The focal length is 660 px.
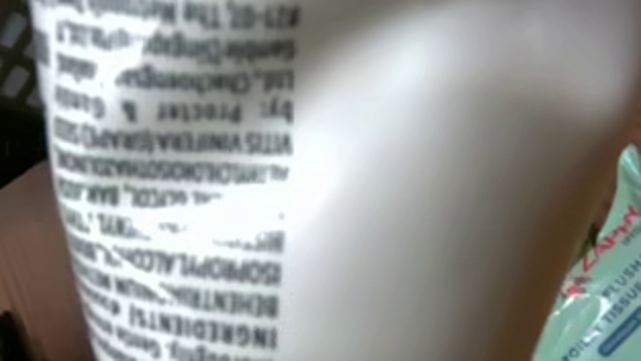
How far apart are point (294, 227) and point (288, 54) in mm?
13

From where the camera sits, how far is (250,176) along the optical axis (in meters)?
0.051

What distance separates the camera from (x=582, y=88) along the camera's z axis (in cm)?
5.4

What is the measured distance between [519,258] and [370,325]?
0.014 meters

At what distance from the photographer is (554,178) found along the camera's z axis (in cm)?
5.5

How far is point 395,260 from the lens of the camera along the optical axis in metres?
0.051

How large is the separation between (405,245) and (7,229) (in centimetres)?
67.6

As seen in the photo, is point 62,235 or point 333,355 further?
point 62,235

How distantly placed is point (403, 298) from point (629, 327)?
0.223m

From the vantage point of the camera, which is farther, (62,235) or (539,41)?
(62,235)

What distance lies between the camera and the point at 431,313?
5.2cm

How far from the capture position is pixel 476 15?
5.0 cm

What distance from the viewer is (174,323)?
5.3 centimetres

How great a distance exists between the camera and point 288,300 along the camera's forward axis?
5.1 centimetres

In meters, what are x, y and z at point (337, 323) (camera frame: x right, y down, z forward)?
(0.001, 0.011, 0.051)

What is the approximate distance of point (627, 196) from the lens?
0.263m

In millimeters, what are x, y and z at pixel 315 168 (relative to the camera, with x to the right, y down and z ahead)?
(0, -1, 51)

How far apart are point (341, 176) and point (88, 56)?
0.022m

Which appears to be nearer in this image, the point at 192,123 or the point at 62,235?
the point at 192,123

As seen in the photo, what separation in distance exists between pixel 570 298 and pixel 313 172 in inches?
9.09

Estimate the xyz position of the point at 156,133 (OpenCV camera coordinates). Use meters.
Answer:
(-0.013, -0.004, 0.051)
